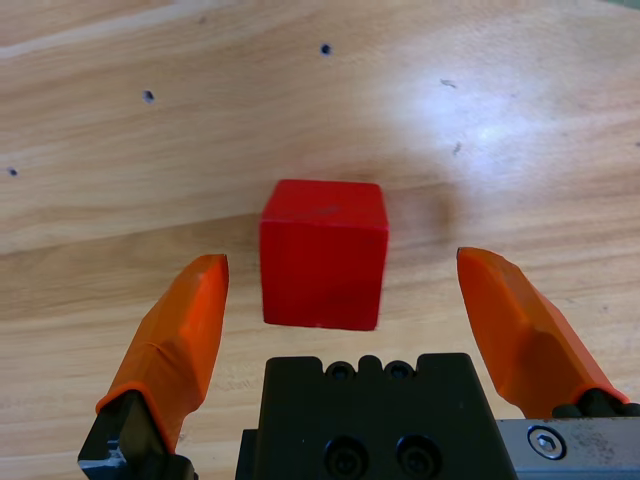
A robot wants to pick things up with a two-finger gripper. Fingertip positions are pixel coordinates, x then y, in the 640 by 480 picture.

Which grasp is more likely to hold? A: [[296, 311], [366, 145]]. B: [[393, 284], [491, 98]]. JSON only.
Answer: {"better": "A", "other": "finger_hits_object"}

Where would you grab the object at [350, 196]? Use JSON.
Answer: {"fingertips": [[248, 232], [409, 240]]}

